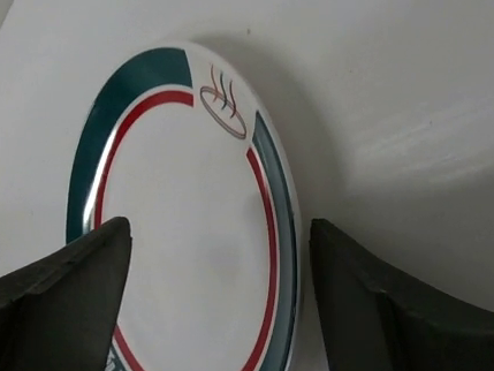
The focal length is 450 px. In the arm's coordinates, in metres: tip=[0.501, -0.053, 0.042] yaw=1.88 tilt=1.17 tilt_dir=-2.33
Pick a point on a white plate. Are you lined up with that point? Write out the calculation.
White plate: pixel (179, 153)
Spot straight below the gripper: (263, 226)
Gap right in the picture ≈ -0.053 m
Gap up in the picture ≈ 0.029 m
Picture right, in the arm's axes = (cos(yaw), sin(yaw)) = (cos(1.88), sin(1.88)) = (-0.304, 0.953)
Picture up, in the arm's axes = (-sin(yaw), cos(yaw)) = (-0.953, -0.304)
Move = gap right · picture right + gap up · picture up = -0.053 · (-0.304, 0.953) + 0.029 · (-0.953, -0.304) = (-0.012, -0.059) m
Goal = tip + move = (0.501, -0.053) + (-0.012, -0.059) = (0.489, -0.112) m
Distance to move = √((-0.012)² + (-0.059)²) = 0.060 m
Lined up (within 0.02 m)? 0.060 ≥ 0.02, so no
